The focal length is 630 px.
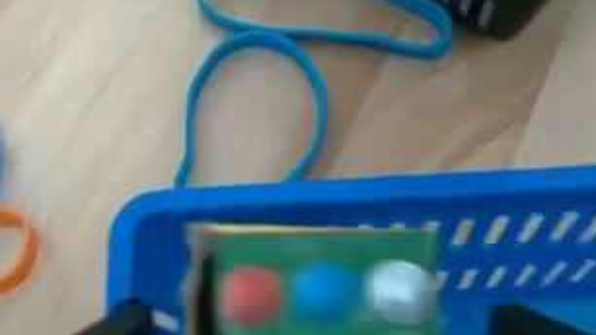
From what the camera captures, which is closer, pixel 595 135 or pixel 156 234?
pixel 156 234

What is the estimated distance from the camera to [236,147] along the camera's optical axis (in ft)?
0.607

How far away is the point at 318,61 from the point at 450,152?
4.9 centimetres

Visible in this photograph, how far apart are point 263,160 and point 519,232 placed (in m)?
0.076

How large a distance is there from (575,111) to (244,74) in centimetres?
9.9

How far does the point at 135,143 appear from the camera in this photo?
18.5 centimetres

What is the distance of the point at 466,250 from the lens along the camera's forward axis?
14.1 centimetres

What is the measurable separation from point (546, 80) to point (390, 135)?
0.051 metres

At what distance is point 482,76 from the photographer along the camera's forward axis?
7.74 inches

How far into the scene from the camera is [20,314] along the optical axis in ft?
0.536

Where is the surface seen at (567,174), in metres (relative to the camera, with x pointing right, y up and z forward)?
(0.052, -0.002, 0.124)

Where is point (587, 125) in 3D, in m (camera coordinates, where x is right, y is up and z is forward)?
(0.085, 0.012, 0.190)

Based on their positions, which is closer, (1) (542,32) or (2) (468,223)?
(2) (468,223)

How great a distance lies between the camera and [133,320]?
95 mm

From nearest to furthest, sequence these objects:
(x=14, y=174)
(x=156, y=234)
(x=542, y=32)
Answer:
(x=156, y=234) < (x=14, y=174) < (x=542, y=32)

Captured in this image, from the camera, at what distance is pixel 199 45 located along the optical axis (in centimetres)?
20.0

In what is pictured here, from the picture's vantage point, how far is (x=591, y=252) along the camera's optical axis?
0.147m

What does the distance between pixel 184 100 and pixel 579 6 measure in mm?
128

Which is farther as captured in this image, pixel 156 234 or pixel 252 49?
pixel 252 49

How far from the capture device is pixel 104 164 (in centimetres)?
18.2

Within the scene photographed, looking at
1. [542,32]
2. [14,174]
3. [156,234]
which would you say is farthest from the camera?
[542,32]

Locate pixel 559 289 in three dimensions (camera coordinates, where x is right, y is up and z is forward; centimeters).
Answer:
(6.7, -3.1, 16.2)

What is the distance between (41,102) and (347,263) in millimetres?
137
